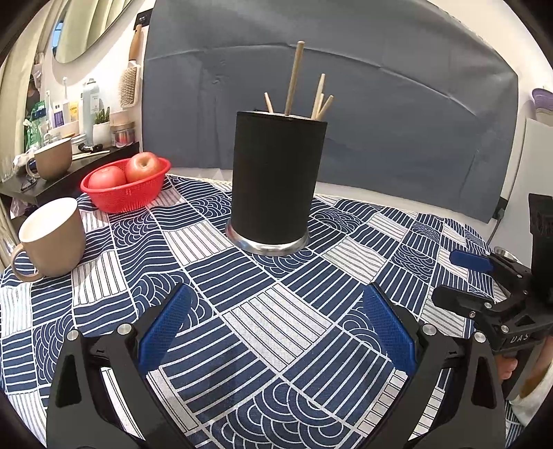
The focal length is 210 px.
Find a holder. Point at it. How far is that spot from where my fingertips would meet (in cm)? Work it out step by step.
Where the fingertips would meet: at (275, 280), depth ≈ 13.1 cm
Holder: at (276, 175), depth ≈ 21.6 cm
Ahead = object depth - fingertip depth = 21.6 - 13.1 = 8.5 cm
Right of the fingertips ≈ 0.1 cm
Down from the fingertips ≈ -8.5 cm
Distance = √(ahead² + right² + down²) = √(8.5² + 0.1² + (-8.5)²) = 12.0 cm
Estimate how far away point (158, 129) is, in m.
0.45
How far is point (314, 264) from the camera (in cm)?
25.3
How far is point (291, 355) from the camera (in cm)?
15.0
